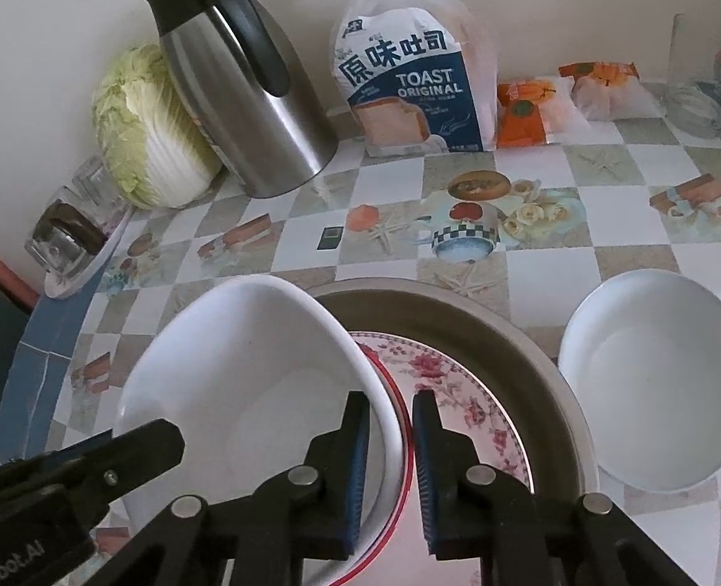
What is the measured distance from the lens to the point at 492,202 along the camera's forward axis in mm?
287

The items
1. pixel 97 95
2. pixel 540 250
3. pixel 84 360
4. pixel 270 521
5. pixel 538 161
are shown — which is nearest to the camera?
pixel 270 521

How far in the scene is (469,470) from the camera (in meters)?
0.08

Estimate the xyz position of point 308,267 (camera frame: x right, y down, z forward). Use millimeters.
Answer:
(-43, -21, 318)

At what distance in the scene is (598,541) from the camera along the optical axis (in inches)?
1.99

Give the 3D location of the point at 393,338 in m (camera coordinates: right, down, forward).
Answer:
(0.016, 0.022, 0.186)

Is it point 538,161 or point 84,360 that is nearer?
point 538,161

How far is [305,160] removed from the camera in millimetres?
378

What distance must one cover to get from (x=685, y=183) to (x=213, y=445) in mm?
387

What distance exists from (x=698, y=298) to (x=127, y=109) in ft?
1.63

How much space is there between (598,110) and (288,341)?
357mm

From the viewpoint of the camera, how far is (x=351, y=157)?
1.271 feet

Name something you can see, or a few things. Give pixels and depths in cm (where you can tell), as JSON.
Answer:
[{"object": "red-edged floral plate", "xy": [459, 424]}, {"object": "basin", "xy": [504, 323], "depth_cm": 17.0}]

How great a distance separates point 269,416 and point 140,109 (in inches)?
14.15

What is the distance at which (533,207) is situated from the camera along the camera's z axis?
0.27 meters

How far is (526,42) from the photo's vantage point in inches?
13.39

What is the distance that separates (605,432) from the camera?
16.2cm

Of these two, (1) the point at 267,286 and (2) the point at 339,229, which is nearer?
(1) the point at 267,286
